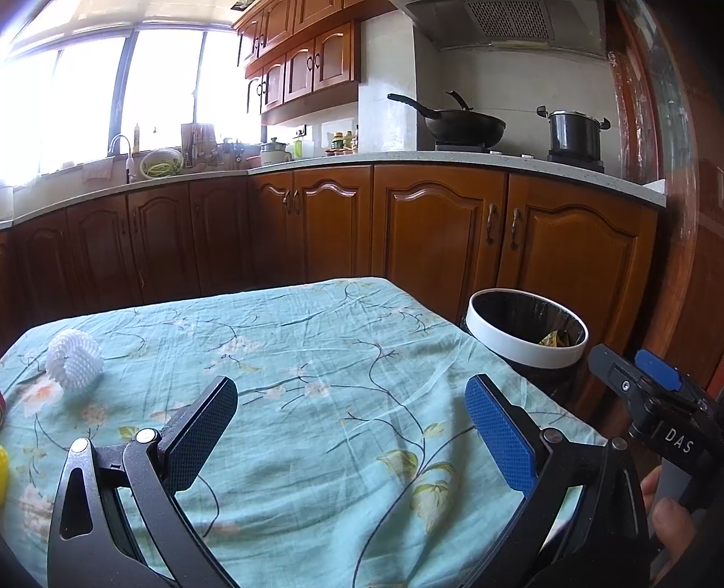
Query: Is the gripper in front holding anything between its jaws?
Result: No, it's empty
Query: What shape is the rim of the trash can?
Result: Round
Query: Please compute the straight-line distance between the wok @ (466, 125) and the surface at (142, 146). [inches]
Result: 72.7 inches.
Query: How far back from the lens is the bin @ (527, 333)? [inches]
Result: 16.4 inches.
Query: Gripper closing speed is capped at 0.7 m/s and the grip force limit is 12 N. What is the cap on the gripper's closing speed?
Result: 0.7 m/s
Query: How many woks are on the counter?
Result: One
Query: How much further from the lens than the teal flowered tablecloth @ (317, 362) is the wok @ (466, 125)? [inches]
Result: 17.7 inches.
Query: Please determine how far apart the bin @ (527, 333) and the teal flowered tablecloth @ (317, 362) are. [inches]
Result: 14.5 inches.
